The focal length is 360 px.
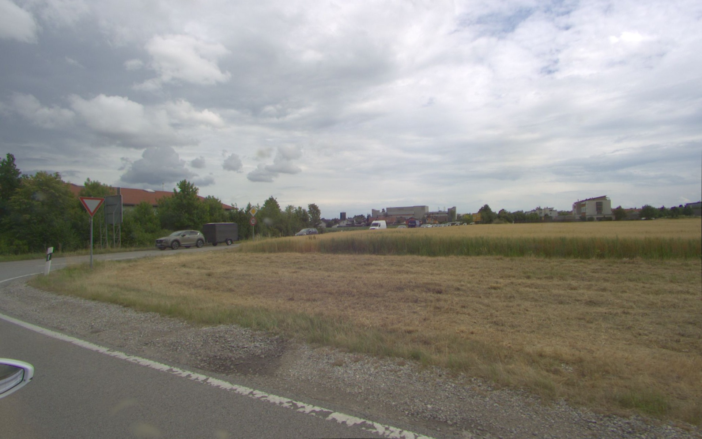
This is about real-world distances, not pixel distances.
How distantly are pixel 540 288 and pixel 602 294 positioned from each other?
1354 millimetres

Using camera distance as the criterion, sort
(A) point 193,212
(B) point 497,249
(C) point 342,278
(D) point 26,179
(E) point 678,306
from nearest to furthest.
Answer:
(E) point 678,306
(C) point 342,278
(B) point 497,249
(D) point 26,179
(A) point 193,212

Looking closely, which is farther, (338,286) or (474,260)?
(474,260)

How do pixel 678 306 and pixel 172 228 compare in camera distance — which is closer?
pixel 678 306

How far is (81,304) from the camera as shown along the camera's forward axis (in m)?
7.55

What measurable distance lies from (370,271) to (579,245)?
1042cm

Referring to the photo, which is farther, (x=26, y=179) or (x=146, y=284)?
(x=26, y=179)

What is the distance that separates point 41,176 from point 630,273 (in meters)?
43.6

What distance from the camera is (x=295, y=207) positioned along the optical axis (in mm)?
73982

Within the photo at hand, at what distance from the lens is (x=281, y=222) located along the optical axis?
65208 millimetres

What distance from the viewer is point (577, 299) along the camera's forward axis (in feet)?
25.2

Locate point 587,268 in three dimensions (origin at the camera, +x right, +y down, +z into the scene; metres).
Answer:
(8.14, 1.41, 12.40)

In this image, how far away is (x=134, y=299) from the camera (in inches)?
299

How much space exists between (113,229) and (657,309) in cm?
4444

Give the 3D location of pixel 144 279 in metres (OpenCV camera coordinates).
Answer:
(-6.46, 1.59, 11.24)

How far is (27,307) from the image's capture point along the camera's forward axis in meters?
7.47

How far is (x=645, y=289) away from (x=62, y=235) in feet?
136

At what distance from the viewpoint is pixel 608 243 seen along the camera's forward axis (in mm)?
15610

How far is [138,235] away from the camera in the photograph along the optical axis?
39.8 metres

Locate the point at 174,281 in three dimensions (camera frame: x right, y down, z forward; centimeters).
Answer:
(-521, 157, 1058)

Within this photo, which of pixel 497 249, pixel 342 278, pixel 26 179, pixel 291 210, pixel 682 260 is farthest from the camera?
pixel 291 210

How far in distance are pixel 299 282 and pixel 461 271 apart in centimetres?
550

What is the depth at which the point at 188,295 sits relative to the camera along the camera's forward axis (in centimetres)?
842
